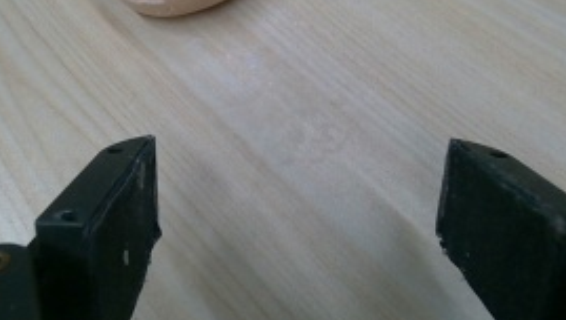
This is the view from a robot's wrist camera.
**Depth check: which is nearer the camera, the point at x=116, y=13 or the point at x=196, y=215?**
The point at x=196, y=215 is the nearer one.

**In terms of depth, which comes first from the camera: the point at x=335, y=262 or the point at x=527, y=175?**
It looks like the point at x=527, y=175 is nearer.

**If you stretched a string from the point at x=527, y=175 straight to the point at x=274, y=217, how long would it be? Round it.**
About 0.06 metres apart.

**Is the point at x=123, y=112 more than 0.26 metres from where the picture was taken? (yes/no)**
no

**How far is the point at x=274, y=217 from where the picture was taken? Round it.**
Somewhere near 0.12 metres.

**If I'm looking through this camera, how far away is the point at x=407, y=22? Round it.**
Maybe 0.14 metres.

